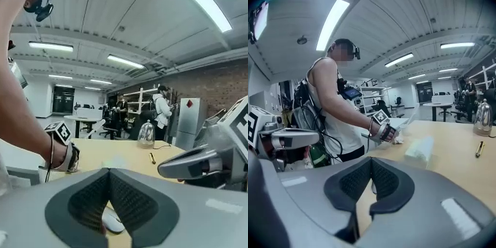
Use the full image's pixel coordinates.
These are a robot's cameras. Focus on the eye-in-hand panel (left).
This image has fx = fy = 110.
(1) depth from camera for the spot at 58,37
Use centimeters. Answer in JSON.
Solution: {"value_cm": 187.2}
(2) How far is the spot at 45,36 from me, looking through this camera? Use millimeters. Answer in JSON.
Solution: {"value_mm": 1760}
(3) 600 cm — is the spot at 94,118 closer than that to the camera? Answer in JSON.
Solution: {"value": true}
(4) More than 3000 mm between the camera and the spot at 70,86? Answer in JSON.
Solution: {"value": true}
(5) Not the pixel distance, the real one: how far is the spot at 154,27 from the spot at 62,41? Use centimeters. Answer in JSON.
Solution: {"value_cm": 239.8}
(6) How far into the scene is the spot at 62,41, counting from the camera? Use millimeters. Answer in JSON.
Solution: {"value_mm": 2273}
